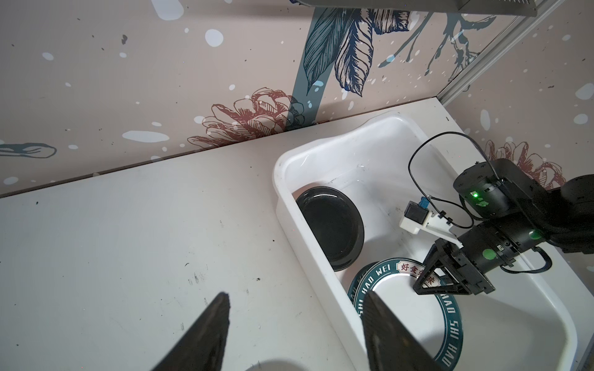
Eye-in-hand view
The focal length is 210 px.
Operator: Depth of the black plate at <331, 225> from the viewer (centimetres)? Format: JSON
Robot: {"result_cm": 40.9}
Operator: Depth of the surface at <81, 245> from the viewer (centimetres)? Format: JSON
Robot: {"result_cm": 31.2}
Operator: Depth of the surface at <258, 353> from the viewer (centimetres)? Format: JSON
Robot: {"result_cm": 31.3}
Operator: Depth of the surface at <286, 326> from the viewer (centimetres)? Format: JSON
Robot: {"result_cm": 33.8}
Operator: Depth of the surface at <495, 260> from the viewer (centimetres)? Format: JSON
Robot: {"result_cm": 29.8}
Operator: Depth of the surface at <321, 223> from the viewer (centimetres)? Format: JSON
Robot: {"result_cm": 40.3}
